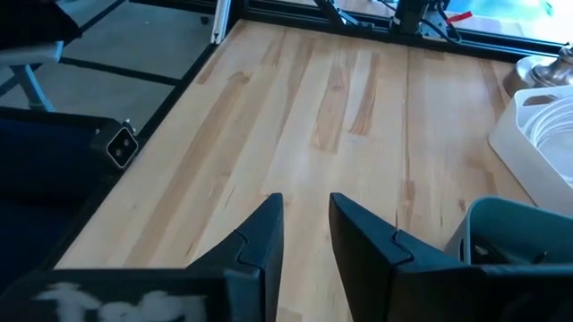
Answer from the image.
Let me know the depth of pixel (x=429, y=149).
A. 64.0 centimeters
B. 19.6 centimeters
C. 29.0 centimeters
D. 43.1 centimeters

D

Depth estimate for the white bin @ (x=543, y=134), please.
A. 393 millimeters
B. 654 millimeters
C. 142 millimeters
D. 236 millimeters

A

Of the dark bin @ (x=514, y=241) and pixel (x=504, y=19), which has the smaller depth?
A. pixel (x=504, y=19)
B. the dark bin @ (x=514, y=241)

B

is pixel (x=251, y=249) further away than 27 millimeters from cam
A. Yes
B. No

A

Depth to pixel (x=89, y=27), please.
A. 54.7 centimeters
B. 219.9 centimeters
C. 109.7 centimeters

B

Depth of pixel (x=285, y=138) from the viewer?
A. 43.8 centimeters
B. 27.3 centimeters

A

